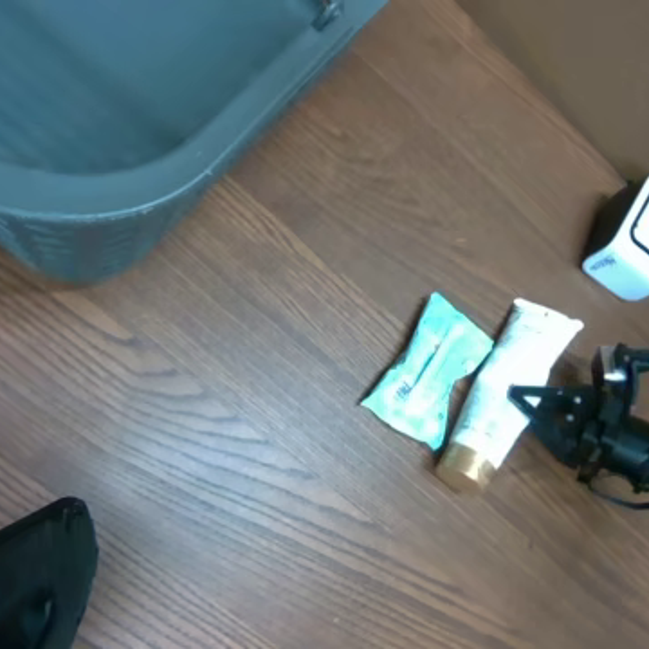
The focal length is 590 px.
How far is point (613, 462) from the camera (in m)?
0.517
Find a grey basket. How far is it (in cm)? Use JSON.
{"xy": [63, 110], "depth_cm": 47.4}
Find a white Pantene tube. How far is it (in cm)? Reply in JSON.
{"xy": [541, 330], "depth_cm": 60.3}
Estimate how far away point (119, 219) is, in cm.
29.1
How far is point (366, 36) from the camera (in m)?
0.623
